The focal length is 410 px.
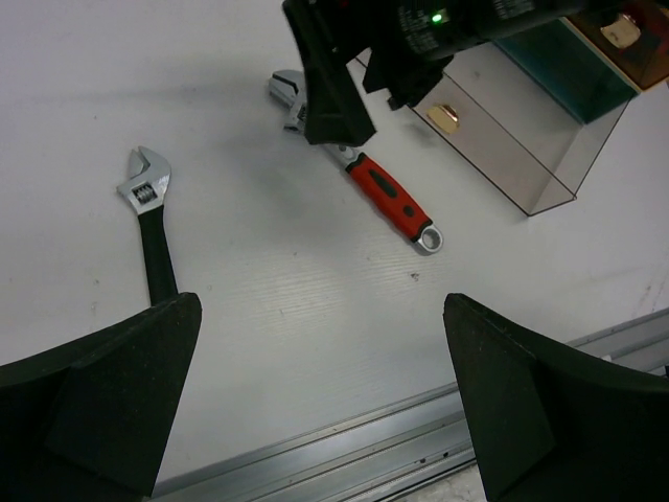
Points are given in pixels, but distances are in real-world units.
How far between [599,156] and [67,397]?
25.48 inches

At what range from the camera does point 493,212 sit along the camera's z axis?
1.566ft

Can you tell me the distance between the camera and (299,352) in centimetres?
37.5

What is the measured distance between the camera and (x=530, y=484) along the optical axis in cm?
8.5

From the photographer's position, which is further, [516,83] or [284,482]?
[516,83]

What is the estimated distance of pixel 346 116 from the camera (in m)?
0.270

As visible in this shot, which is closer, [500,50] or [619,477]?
[619,477]

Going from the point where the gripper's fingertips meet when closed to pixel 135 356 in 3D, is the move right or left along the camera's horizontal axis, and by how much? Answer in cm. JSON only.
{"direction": "left", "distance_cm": 4.6}

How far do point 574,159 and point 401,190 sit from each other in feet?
0.900

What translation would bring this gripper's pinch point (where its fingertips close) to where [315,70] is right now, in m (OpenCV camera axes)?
(-0.009, -0.141, 0.122)

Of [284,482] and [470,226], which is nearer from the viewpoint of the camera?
[284,482]

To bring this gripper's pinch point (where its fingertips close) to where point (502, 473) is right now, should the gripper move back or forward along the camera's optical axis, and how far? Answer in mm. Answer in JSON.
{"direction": "back", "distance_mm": 51}

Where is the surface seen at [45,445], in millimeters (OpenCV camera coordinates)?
(-52, 34, 72)

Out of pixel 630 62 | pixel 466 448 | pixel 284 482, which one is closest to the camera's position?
pixel 284 482

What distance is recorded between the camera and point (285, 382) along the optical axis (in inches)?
14.41

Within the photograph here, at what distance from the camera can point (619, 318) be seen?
19.64 inches

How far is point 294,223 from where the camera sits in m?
0.401

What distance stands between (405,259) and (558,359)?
0.345 m

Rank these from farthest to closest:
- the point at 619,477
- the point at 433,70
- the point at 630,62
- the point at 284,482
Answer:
the point at 630,62 > the point at 284,482 > the point at 433,70 > the point at 619,477

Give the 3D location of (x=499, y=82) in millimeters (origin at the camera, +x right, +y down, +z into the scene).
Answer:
(211, -227, 527)

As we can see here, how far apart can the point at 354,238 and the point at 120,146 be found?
235mm

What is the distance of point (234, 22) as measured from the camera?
0.432 metres

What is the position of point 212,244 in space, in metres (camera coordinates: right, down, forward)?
(-0.114, -0.011, 0.373)

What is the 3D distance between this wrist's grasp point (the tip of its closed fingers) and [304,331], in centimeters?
23.9

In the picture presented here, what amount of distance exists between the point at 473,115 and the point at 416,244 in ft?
0.634

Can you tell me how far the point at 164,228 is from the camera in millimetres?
363

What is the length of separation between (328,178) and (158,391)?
13.07 inches
